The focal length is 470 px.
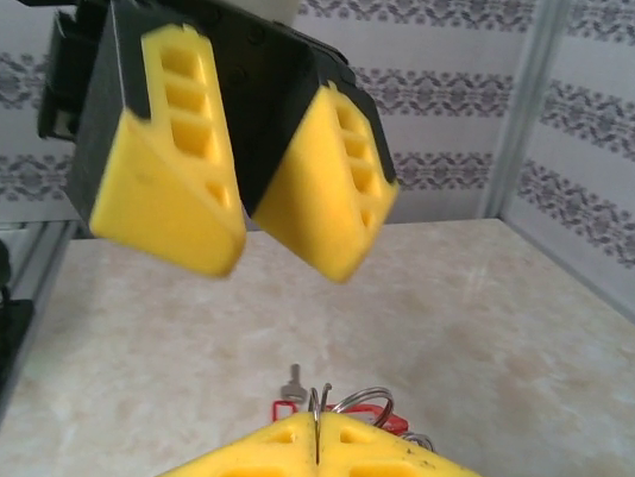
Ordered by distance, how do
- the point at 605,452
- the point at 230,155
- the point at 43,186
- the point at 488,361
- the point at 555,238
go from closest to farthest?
the point at 230,155 → the point at 605,452 → the point at 488,361 → the point at 43,186 → the point at 555,238

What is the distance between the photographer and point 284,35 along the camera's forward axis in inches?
6.24

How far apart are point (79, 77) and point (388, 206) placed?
103mm

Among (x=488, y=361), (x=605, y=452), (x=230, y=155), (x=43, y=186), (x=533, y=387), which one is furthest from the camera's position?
(x=43, y=186)

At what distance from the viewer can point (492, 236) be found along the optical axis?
782 mm

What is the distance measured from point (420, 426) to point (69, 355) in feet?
1.151

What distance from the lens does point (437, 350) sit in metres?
0.514

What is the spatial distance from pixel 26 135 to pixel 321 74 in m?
0.635

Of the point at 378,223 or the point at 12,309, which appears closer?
the point at 378,223

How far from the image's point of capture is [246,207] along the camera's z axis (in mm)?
186

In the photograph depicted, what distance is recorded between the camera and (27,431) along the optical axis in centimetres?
38.1

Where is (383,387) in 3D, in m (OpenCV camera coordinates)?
(0.065, 0.147, 0.456)

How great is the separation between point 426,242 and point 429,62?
281mm

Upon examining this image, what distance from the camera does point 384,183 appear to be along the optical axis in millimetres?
149

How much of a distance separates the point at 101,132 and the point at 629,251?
28.21 inches

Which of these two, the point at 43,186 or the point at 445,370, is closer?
the point at 445,370

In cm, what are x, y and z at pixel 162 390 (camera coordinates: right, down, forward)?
(-14.6, 14.3, 43.2)

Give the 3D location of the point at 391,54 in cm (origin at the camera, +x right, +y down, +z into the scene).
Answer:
(11.3, -28.0, 72.4)

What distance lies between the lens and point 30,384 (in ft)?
1.394

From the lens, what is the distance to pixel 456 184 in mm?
868

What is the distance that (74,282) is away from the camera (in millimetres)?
573

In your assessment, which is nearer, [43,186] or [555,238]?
[43,186]

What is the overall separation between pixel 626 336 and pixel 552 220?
26.2cm
